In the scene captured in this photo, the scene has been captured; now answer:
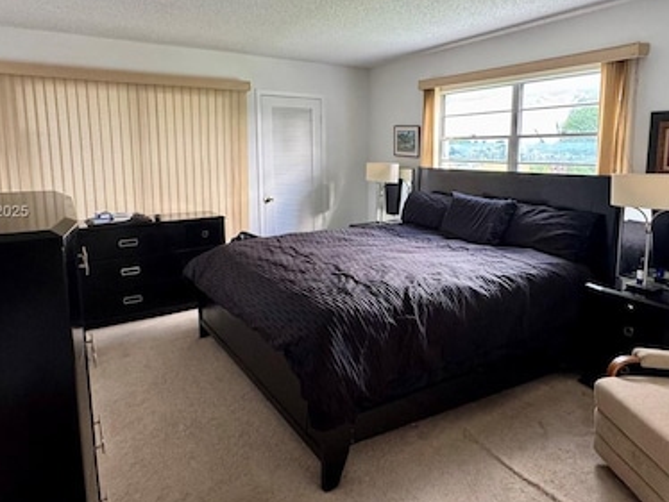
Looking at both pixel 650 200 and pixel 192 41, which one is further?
pixel 192 41

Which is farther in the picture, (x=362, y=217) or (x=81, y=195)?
(x=362, y=217)

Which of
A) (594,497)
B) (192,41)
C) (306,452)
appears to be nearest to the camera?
(594,497)

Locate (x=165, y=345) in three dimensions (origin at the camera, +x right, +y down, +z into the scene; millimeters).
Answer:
(-1204, 665, 3583)

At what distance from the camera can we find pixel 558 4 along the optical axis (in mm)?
2963

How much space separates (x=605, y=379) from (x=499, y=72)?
277 cm

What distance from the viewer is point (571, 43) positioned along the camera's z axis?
10.7ft

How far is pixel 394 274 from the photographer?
2.62 meters

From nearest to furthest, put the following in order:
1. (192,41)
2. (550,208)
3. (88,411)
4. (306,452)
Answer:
(88,411) < (306,452) < (550,208) < (192,41)

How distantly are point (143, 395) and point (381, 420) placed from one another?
4.76 feet

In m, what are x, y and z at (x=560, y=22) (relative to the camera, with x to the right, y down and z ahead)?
(1.74, -1.76, 3.31)

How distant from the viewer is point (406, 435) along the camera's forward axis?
7.92 ft

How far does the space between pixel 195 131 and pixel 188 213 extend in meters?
0.82

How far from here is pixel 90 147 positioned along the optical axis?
4256 millimetres

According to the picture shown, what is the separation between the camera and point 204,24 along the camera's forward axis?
3.61 metres

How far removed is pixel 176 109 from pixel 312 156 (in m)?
1.59

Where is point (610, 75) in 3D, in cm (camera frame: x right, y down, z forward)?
(193, -123, 301)

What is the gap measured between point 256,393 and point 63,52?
10.8ft

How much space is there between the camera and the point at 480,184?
160 inches

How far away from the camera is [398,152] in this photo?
5.26m

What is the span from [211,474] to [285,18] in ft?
9.83

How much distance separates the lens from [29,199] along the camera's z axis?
1.67 meters
